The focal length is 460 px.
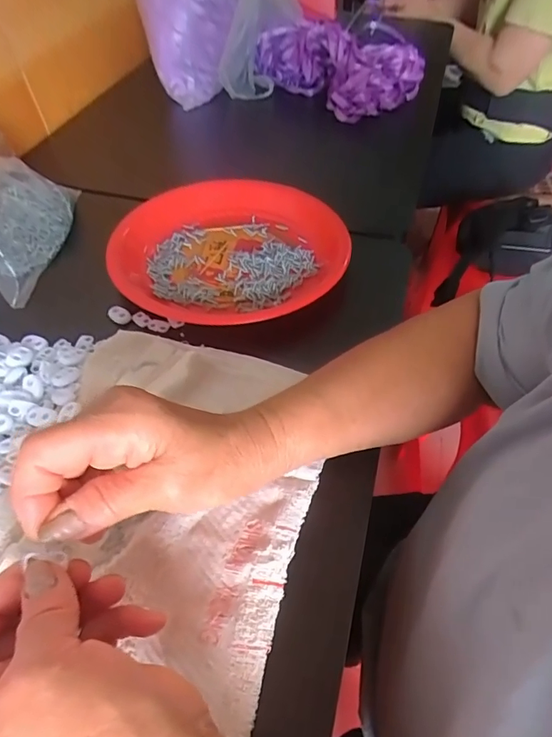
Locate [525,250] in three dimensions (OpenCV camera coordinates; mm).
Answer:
(502, -232, 908)

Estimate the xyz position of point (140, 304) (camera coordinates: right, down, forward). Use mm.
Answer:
(-116, -52, 434)

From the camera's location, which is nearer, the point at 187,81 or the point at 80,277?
the point at 80,277

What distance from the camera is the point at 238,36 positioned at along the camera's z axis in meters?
0.738

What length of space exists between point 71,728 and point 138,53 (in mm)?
1182

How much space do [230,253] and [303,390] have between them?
10.03 inches

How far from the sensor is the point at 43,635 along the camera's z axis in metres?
0.182

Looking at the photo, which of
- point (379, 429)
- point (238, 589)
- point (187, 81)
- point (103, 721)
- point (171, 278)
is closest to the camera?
point (103, 721)

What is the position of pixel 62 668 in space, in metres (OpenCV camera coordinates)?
(-0.077, 0.110, 0.164)

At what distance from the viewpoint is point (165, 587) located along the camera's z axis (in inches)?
10.75

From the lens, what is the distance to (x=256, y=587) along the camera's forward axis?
0.263 m

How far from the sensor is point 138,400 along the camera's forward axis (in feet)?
0.730

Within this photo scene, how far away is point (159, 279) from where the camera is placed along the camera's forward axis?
0.482 meters

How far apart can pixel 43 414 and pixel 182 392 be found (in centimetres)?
9.9

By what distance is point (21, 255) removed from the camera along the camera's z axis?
506 millimetres

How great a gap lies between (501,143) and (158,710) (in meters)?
1.242

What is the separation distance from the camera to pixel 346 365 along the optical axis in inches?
12.44

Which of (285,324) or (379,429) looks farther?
(285,324)

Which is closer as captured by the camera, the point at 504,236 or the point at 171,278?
the point at 171,278

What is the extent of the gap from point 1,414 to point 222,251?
258 millimetres

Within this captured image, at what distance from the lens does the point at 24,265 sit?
502 millimetres

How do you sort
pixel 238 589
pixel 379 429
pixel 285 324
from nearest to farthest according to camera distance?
pixel 238 589 < pixel 379 429 < pixel 285 324

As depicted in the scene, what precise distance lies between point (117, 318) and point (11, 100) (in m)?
0.392
